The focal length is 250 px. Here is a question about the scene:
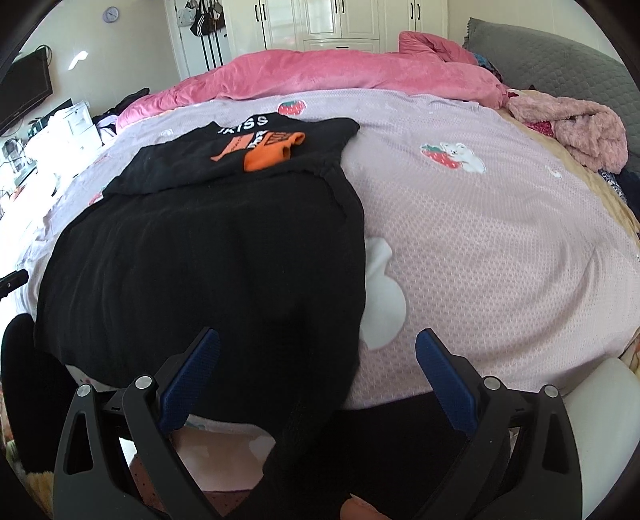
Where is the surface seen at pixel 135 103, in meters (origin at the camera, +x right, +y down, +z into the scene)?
(-0.901, -0.787, 0.758)

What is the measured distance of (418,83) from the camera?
454 mm

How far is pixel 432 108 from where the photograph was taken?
0.421 m

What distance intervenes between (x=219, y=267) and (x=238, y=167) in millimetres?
143

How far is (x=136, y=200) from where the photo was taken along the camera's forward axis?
257 millimetres

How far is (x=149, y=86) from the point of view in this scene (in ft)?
5.841

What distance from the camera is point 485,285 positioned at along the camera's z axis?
14.2 centimetres

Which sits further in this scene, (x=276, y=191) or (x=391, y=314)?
(x=276, y=191)

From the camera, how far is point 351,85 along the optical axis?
1.547ft

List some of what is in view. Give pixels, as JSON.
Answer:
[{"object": "grey headboard", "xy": [560, 56]}, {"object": "fluffy pink garment", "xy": [584, 128]}]

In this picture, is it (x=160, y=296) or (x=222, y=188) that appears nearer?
(x=160, y=296)

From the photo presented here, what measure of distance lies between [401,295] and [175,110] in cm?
83.2

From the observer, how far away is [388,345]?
13.5cm

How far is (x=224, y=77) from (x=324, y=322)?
2.647 ft

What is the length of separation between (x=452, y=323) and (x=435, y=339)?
5.1 centimetres

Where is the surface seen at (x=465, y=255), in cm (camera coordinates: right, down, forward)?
(10.7, -0.6, 15.5)

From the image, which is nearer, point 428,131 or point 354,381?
point 354,381

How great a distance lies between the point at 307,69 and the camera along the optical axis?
45.1 centimetres
